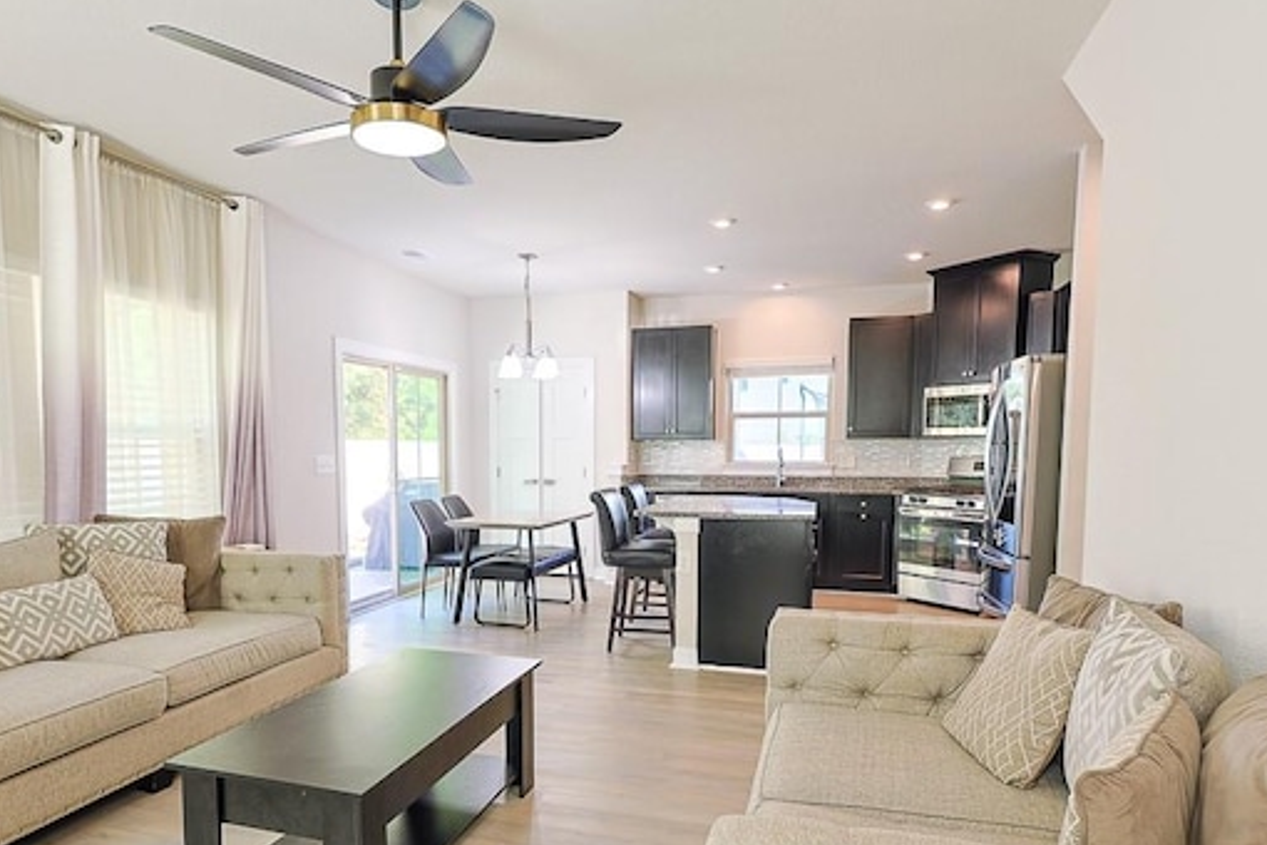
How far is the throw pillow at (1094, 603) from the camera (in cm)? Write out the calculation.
Edges: (1043, 592), (1183, 625)
Real span ≈ 37.6 cm
Span in pixels = √((1183 − 1043)² + (625 − 592)²) = 144 px
Focal length ≈ 800 px
Depth = focal length × real span / span in pixels = 800 × 37.6 / 144 = 208.9 cm
